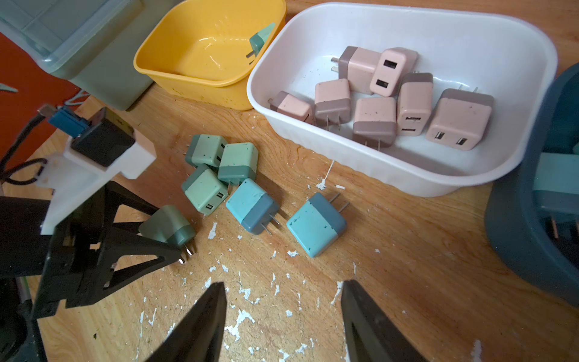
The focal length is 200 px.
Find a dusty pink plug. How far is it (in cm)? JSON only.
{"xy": [286, 104], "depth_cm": 23.3}
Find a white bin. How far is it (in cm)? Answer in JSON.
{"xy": [491, 53], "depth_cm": 19.0}
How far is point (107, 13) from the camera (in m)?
0.307
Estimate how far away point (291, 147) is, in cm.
26.4
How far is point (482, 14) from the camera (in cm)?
18.0
